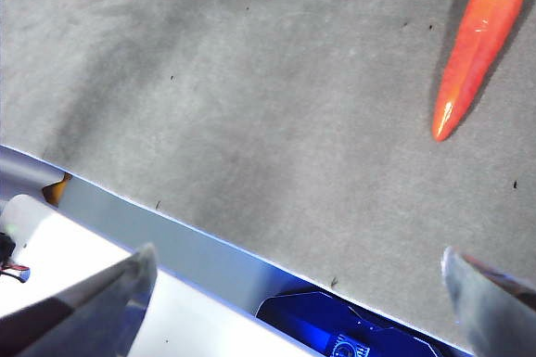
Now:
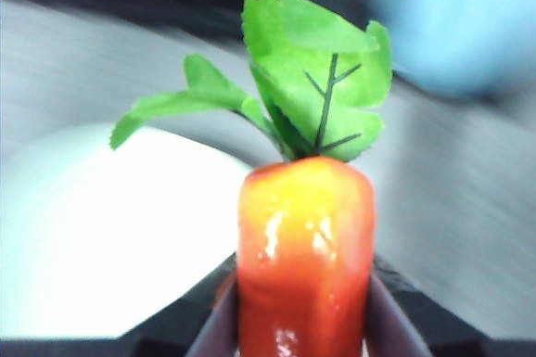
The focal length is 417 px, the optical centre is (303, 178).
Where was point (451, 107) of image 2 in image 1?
out of view
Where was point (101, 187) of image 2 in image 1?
[232, 24]
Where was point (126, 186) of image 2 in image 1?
[245, 20]
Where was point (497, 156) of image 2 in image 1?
out of view
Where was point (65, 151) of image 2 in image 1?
[211, 11]
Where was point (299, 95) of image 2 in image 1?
out of view
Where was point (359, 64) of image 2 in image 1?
out of view
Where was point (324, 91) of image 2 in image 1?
out of view
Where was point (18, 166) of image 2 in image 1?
[186, 24]
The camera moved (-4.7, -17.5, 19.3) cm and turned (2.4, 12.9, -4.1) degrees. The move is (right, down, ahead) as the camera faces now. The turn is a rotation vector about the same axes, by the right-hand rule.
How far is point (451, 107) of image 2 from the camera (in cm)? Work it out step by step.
Match in image 1: out of view, so can't triangulate
Depth by eye ≈ 25.0 cm
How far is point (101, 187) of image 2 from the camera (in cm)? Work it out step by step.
Match in image 1: (232, 24)
Lens distortion: small
Corrected for the turn = (232, 24) rotated by (-2.4, -12.9, 4.1) degrees = (143, 26)
Disparity in y = 26 − 187 = -161 px
Pixels from centre = 26 − 178 = -152 px
Depth = (focal length × move down − pixels from centre × move ahead) ÷ disparity = (417 × (-17.5) − (-152) × 19.3) ÷ (-161) = (-7297.5 − (-2933.6)) ÷ (-161) = -4363.9 ÷ (-161) = 27.1 cm
